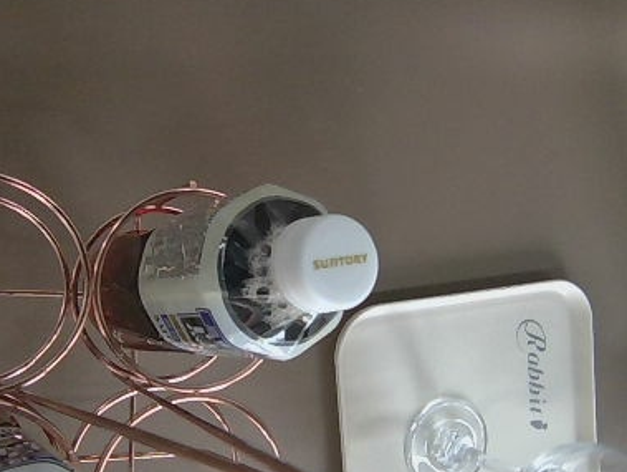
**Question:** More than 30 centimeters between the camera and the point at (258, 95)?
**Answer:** Yes.

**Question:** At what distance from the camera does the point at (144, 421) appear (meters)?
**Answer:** 0.474 meters.

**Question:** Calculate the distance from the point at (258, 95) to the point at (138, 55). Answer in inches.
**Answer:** 3.3 inches.

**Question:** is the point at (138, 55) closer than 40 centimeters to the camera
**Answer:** No.

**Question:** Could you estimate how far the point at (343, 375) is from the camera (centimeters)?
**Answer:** 53.2 centimeters.

